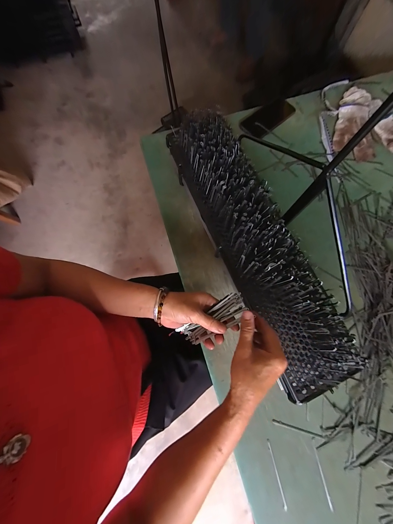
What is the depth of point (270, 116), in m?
0.566
